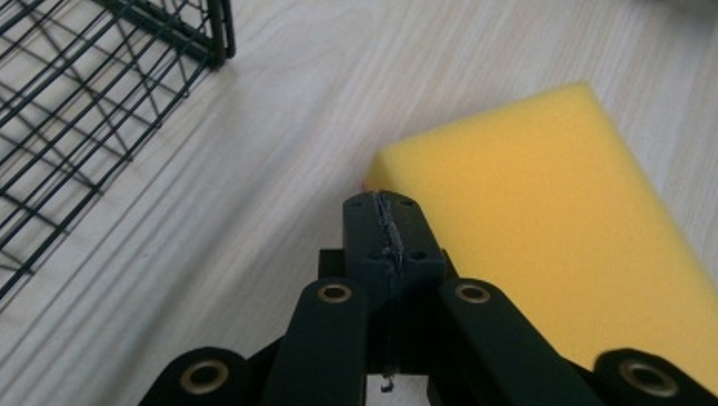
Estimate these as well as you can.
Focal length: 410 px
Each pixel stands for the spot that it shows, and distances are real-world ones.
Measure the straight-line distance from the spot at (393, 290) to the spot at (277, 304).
roughly 2.0 inches
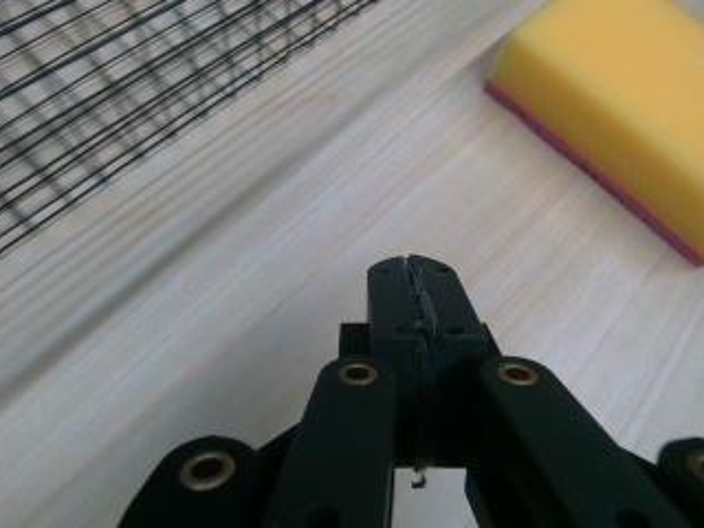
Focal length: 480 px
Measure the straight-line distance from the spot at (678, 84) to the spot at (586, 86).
roughly 1.4 inches
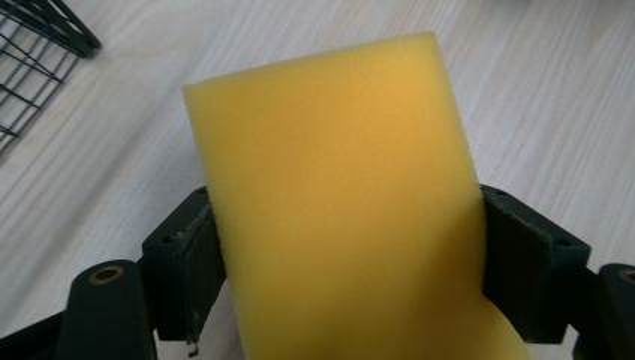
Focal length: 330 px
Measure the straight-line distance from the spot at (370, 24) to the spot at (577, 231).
roughly 5.4 inches
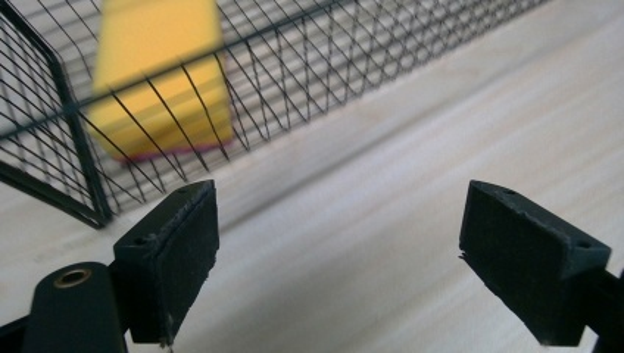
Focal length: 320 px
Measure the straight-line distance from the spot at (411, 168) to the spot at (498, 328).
roughly 3.6 inches
